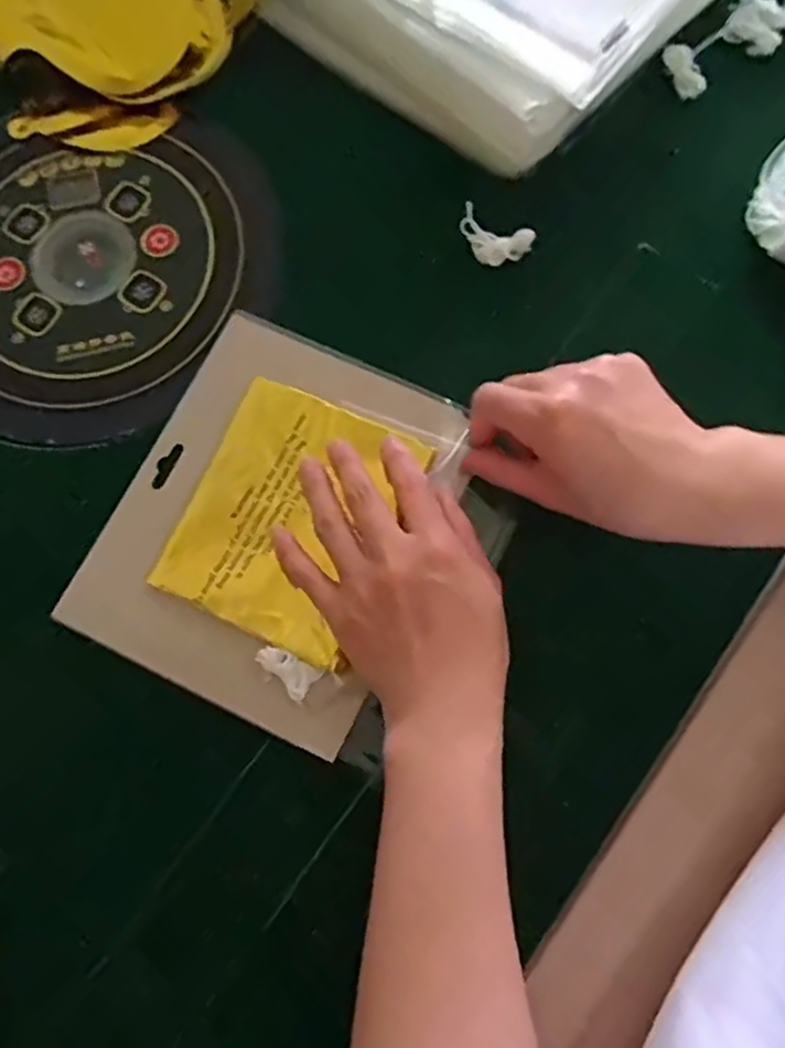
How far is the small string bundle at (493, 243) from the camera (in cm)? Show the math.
Opposite edges: (460, 221), (528, 253)
Real size ≈ 4.3 cm
Size in pixels = √((528 - 460)² + (253 - 221)²) = 75 px
Focal length ≈ 700 px
Depth = focal length × real size / size in pixels = 700 × 4.3 / 75 = 40.1 cm
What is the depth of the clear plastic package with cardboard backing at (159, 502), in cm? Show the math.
Opposite edges: (358, 362), (187, 691)
Real size ≈ 19.6 cm
Size in pixels = √((358 - 187)² + (691 - 362)²) = 371 px
Depth = focal length × real size / size in pixels = 700 × 19.6 / 371 = 37.0 cm
